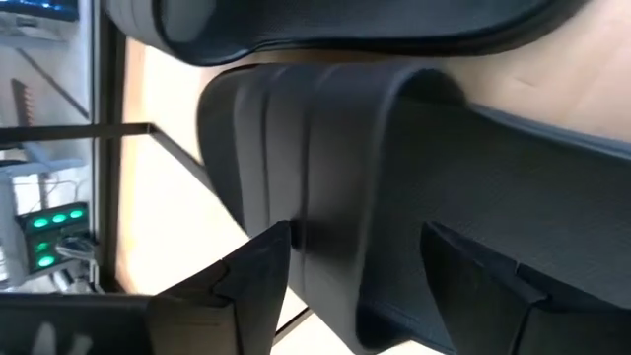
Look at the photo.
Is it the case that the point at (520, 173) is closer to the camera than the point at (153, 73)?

Yes

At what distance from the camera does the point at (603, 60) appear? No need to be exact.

Roughly 10 cm

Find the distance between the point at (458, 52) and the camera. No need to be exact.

Roughly 11 cm

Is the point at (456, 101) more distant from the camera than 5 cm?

Yes

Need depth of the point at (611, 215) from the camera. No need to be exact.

Roughly 9 cm

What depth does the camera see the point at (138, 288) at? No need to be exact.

Roughly 34 cm

